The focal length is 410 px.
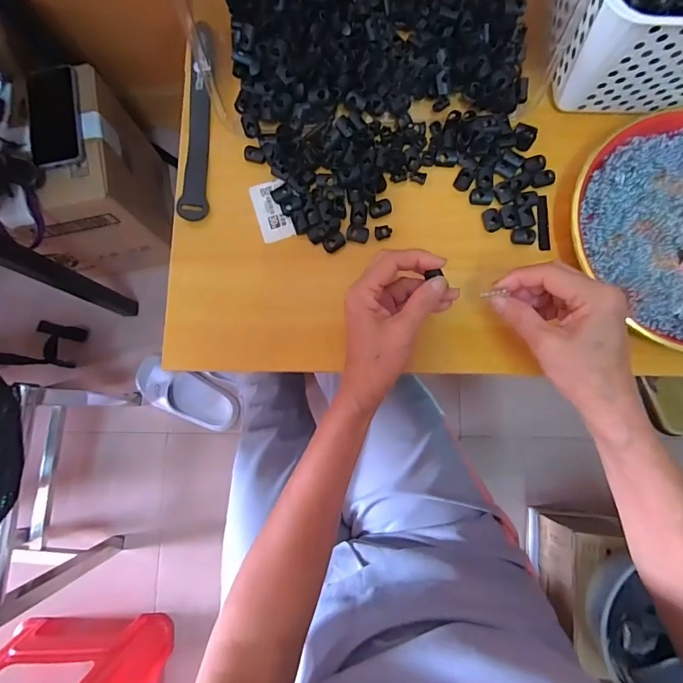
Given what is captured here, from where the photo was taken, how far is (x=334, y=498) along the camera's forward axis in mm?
322

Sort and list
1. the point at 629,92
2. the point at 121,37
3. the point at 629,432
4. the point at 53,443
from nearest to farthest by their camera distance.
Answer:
the point at 629,432
the point at 629,92
the point at 121,37
the point at 53,443

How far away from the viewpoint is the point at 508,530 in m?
0.459

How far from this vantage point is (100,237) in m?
0.759

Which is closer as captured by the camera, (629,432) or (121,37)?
(629,432)

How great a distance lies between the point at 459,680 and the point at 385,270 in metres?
0.269

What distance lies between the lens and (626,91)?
36.2 centimetres

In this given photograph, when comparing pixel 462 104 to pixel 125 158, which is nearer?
pixel 462 104

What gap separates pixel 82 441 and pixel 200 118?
73.9cm

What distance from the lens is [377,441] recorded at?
1.588 feet

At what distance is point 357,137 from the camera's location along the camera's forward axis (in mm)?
388

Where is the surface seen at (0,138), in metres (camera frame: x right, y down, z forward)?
(-0.533, -0.316, 0.647)

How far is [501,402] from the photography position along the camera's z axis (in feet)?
2.779

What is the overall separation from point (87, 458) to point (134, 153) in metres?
0.617

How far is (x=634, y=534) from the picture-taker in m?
0.308

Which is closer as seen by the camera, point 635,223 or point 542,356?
point 542,356

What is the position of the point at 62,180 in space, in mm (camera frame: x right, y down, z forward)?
(-434, -250, 646)

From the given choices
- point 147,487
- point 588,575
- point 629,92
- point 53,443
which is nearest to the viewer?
point 629,92

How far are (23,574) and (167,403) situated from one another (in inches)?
13.03

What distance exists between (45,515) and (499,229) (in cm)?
90.9

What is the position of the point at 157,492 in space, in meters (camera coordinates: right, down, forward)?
(-0.384, 0.315, 0.866)

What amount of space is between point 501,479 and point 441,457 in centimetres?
47.1

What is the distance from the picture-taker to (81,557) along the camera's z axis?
0.733 metres
